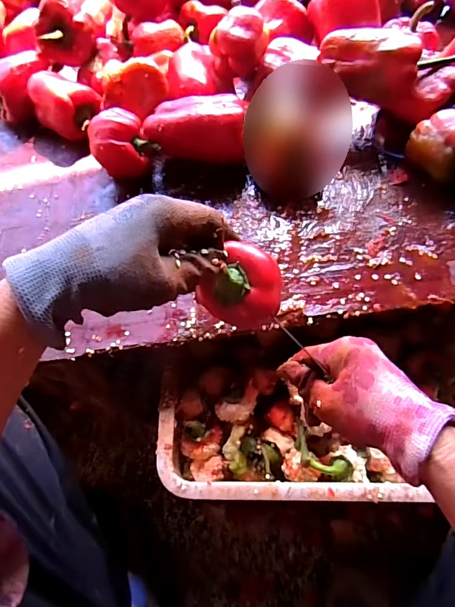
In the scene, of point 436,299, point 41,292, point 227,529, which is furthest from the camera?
point 227,529

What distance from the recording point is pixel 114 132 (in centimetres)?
46.3

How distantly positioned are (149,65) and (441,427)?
1.592 ft

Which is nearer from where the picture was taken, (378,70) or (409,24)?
(378,70)

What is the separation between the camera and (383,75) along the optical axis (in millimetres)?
465

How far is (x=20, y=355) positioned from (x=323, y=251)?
33.2cm

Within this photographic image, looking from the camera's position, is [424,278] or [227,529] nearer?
[424,278]

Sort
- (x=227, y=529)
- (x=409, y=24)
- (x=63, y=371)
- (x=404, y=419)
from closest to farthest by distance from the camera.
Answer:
(x=404, y=419) < (x=409, y=24) < (x=227, y=529) < (x=63, y=371)

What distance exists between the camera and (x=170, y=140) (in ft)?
1.564

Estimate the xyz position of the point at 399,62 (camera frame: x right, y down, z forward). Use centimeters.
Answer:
(18.9, -26.4, 45.7)

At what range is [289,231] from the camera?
47.3 cm

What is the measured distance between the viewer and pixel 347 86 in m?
0.485

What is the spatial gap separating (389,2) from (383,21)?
0.028m

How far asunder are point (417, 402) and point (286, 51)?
1.437ft

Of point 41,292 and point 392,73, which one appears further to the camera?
point 392,73

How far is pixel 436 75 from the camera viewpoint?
47.9 centimetres

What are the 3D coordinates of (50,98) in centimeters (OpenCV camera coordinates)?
(-21.8, -25.2, 51.1)

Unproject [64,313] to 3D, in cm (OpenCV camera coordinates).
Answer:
(-8.9, 0.6, 22.8)

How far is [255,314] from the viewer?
0.303m

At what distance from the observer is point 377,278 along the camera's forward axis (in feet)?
1.462

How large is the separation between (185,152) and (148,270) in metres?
0.292

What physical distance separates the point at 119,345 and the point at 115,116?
257mm

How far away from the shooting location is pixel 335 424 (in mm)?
301
